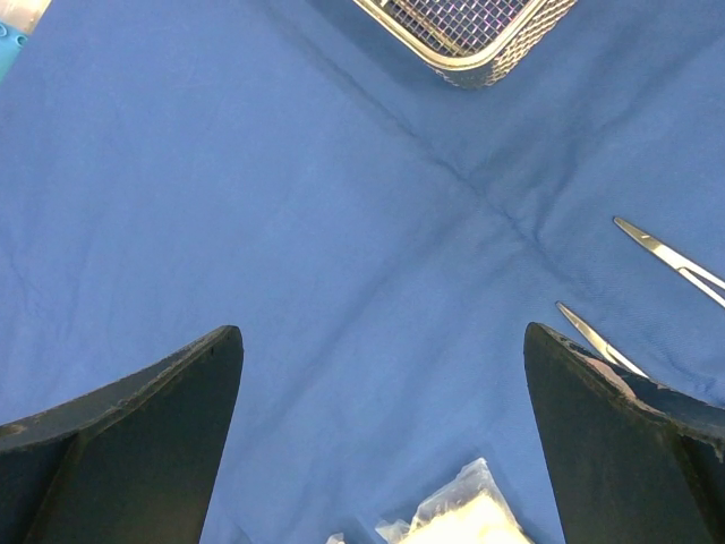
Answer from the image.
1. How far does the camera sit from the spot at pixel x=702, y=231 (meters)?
roughly 0.255 meters
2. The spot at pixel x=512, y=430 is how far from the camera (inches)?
roughly 11.7 inches
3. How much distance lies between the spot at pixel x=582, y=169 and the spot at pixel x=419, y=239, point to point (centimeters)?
roughly 10.5 centimeters
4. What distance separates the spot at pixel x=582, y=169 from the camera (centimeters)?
roughly 27.5 centimeters
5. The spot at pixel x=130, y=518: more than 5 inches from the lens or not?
no
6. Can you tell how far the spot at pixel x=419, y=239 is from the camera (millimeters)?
roughly 312 millimeters
